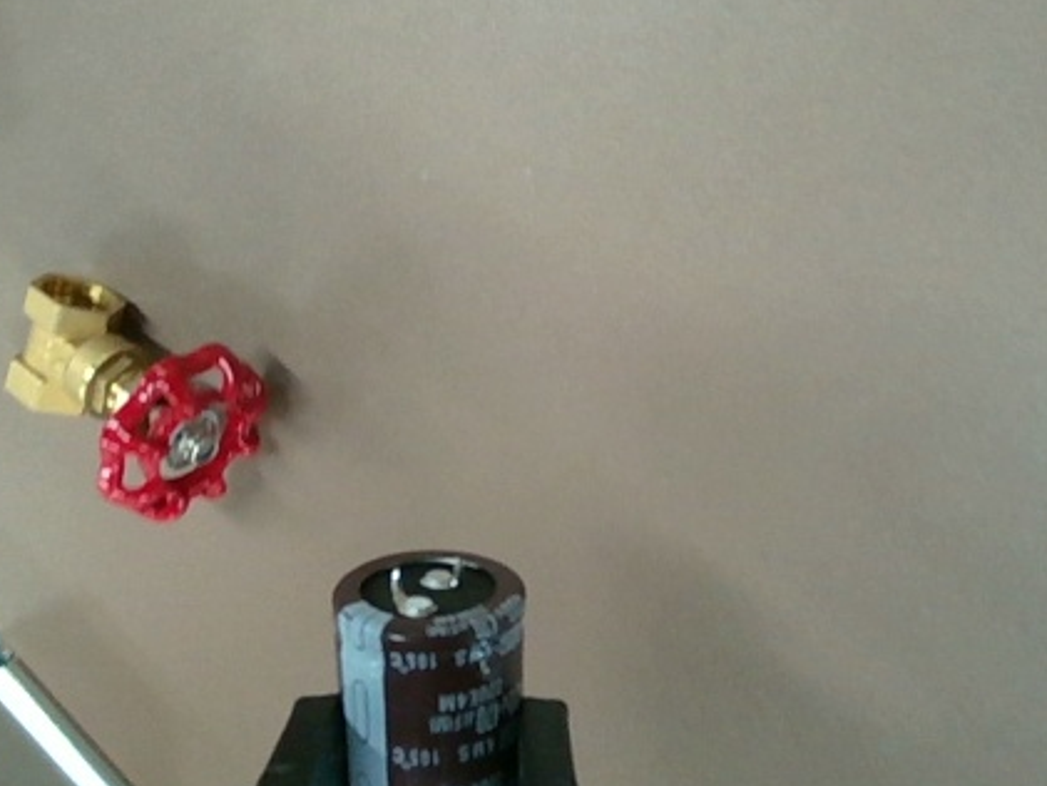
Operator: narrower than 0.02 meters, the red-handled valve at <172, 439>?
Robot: nope
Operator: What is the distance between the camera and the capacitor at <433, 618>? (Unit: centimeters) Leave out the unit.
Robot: 14
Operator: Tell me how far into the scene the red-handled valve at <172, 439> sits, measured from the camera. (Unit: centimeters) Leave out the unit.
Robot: 24
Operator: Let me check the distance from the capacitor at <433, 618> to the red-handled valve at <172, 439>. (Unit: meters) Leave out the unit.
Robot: 0.13
